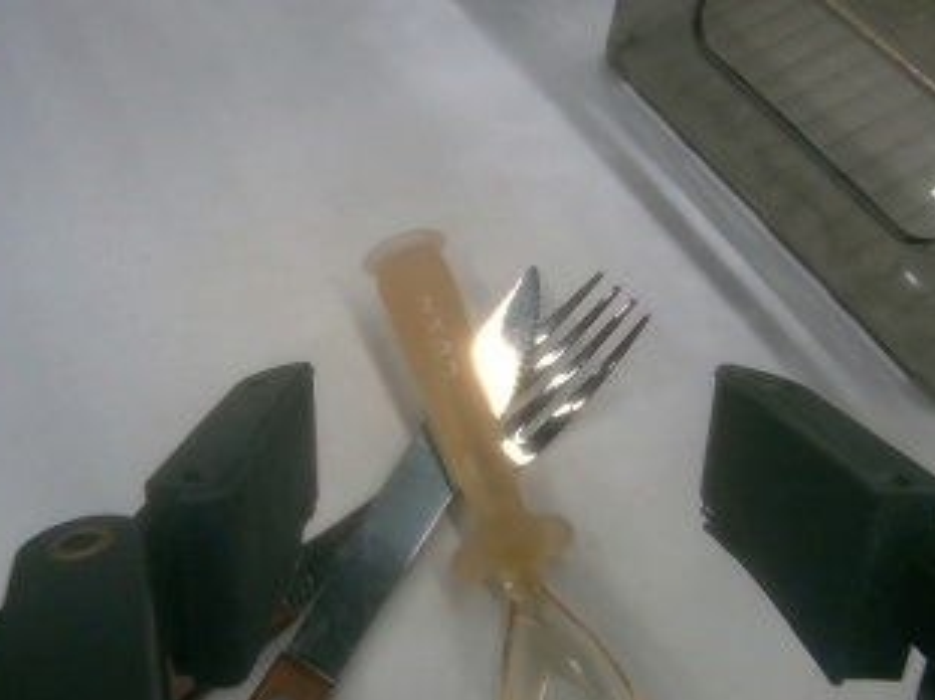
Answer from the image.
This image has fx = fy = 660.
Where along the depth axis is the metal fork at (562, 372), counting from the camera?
16.9 centimetres

